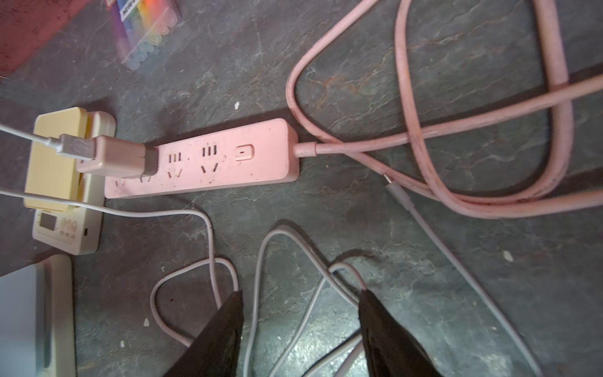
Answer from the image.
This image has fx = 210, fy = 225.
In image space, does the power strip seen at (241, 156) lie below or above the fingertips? Above.
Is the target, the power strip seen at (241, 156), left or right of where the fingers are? Left.
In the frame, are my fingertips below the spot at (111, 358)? No.
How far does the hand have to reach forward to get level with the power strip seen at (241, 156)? About 0.097 m.
